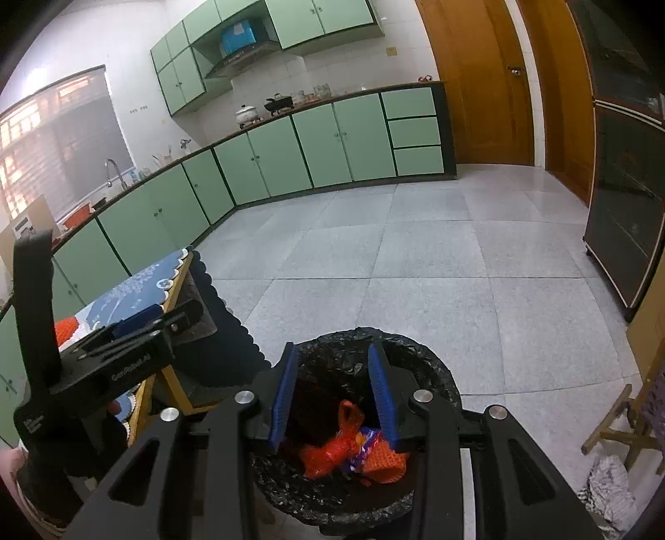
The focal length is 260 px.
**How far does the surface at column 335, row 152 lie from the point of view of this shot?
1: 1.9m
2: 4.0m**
1

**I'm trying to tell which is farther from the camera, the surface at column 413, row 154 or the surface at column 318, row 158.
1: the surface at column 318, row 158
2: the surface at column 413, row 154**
1

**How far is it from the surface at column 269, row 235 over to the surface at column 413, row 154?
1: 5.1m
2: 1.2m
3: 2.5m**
2

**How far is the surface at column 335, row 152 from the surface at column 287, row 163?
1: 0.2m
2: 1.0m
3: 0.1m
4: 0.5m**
4

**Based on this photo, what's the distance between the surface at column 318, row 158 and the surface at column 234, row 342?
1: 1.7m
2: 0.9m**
1

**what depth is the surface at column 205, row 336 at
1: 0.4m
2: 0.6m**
2

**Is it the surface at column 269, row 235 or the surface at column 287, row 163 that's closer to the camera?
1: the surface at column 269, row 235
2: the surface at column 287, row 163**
1

